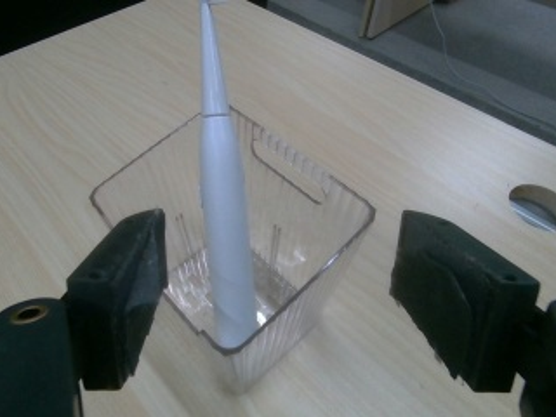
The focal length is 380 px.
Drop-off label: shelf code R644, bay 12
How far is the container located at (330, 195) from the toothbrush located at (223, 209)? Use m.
0.055 meters
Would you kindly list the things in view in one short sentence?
There is a white electric toothbrush in a clear ribbed plastic container on a table, with two dark gripper fingers in front.
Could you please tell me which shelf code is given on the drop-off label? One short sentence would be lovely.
The shelf code on the label is R644.
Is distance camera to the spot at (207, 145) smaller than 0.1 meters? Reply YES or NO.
NO
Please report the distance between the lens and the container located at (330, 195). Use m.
0.185 meters
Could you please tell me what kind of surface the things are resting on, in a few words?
A light wood-grain tabletop
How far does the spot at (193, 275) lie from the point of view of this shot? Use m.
0.270 meters
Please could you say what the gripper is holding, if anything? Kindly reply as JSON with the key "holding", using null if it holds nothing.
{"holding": null}
